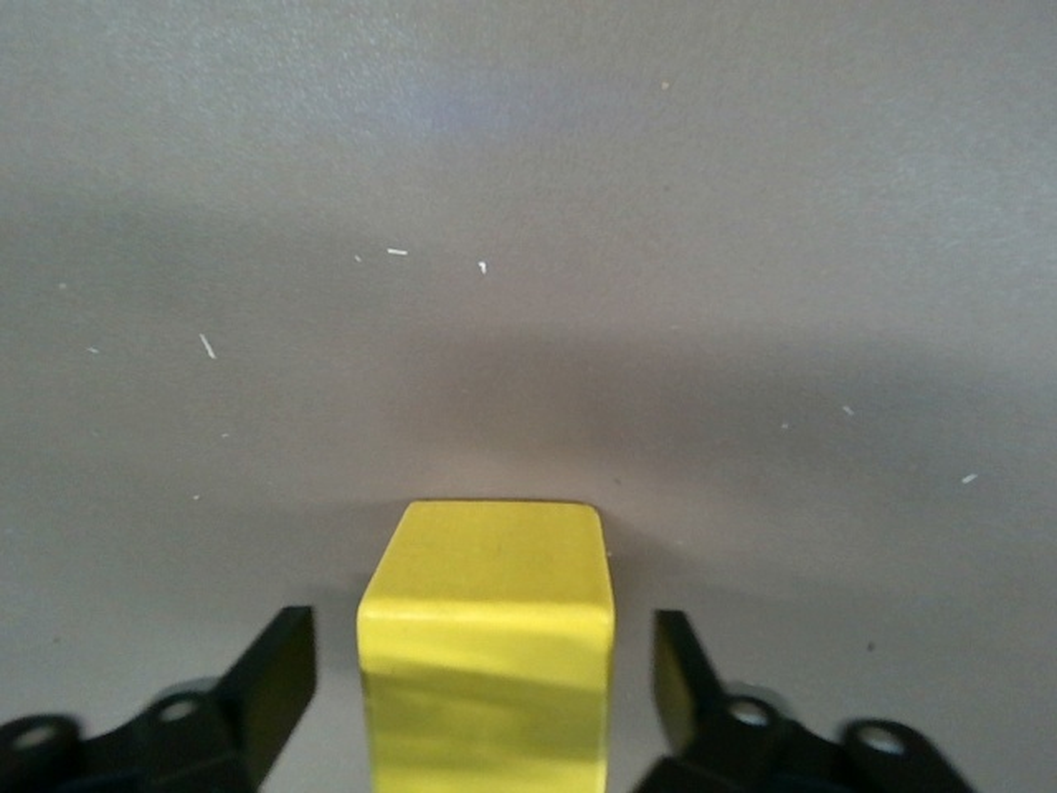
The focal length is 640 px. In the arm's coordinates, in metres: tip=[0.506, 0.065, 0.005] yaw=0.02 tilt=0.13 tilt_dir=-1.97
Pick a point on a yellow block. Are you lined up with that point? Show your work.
Yellow block: pixel (486, 615)
Going straight down, the gripper lands at: (490, 631)
Offset right in the picture: about 0.005 m
Offset up in the picture: about 0.028 m
Picture right, in the arm's axes = (cos(yaw), sin(yaw)) = (cos(0.02), sin(0.02)) = (1.000, 0.020)
Picture up, in the arm's axes = (-sin(yaw), cos(yaw)) = (-0.020, 1.000)
Move = offset right * picture right + offset up * picture up = 0.005 * (1.000, 0.020) + 0.028 * (-0.020, 1.000) = (0.004, 0.028) m
Target = tip + move = (0.506, 0.065) + (0.004, 0.028) = (0.510, 0.093) m
Length of the move = sqrt(0.004^2 + 0.028^2) = 0.028 m
Lined up (within 0.02 m)? 0.028 >= 0.02, so no
